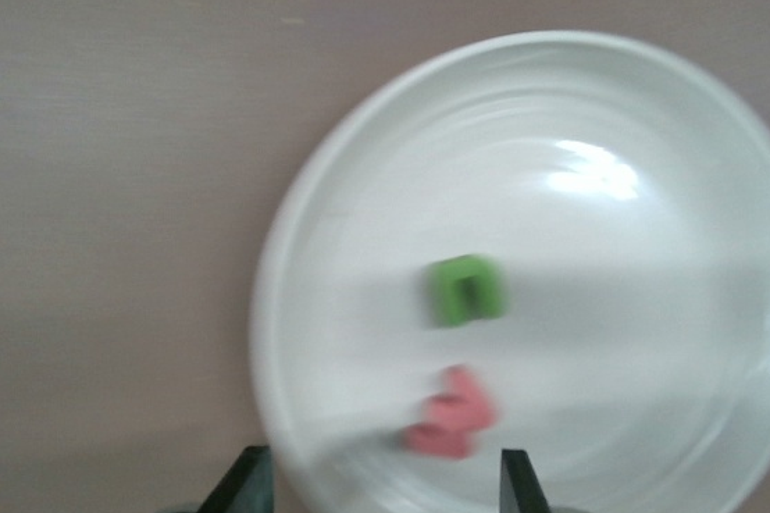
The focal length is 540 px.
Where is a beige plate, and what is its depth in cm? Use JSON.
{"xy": [644, 289], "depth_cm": 20.4}
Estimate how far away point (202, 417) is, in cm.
19.6
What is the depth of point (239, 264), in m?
0.191
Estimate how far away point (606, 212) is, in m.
0.198
